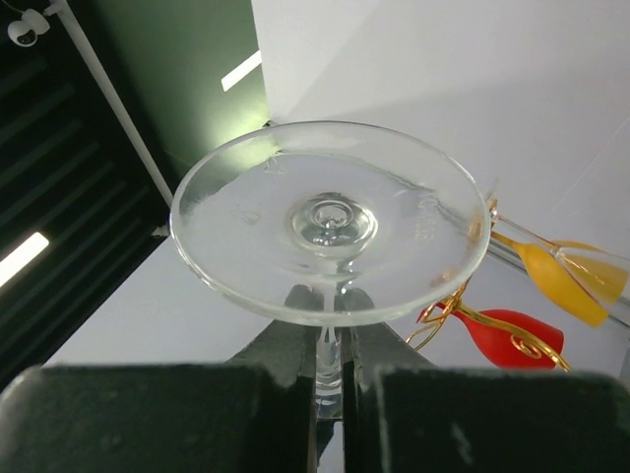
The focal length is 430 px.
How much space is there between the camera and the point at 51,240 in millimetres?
2291

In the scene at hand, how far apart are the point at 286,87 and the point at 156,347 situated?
25.10 inches

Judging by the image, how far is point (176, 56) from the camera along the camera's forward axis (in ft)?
5.639

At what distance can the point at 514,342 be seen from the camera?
0.495 meters

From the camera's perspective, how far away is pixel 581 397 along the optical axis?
0.031 m

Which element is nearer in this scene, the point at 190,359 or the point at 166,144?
the point at 190,359

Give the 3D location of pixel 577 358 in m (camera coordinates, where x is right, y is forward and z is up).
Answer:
(0.523, 0.816, -0.242)

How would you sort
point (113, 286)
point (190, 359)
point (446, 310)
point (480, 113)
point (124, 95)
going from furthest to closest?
point (113, 286) → point (124, 95) → point (190, 359) → point (480, 113) → point (446, 310)

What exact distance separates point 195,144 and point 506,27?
173.5cm

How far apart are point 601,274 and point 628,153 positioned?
0.332 m

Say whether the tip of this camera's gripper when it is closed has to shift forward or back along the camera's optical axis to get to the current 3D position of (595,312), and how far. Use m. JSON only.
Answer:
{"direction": "forward", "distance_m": 0.295}

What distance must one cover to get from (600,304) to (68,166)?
2.379 metres

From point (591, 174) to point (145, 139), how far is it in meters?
2.064

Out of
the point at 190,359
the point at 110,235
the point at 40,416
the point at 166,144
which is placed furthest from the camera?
the point at 110,235

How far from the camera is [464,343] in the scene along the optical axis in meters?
0.842

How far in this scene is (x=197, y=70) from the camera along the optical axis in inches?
68.43

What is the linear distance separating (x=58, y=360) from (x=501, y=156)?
953 mm

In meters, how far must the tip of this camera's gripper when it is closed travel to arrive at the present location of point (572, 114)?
0.631

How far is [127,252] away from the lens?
274.6cm

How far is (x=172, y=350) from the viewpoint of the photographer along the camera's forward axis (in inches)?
34.57

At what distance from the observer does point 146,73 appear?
6.067 feet

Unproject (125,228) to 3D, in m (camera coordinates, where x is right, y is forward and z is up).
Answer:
(-1.155, 2.658, 0.051)

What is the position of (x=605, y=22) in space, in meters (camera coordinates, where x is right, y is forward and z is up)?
(0.358, 0.501, 0.263)

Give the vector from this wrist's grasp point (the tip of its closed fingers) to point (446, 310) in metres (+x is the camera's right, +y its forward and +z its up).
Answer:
(0.137, 0.305, -0.063)

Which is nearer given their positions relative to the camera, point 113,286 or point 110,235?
point 110,235

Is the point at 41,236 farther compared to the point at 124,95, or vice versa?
the point at 41,236

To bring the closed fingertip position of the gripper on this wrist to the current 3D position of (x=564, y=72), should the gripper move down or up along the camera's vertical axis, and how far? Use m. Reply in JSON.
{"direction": "up", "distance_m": 0.247}
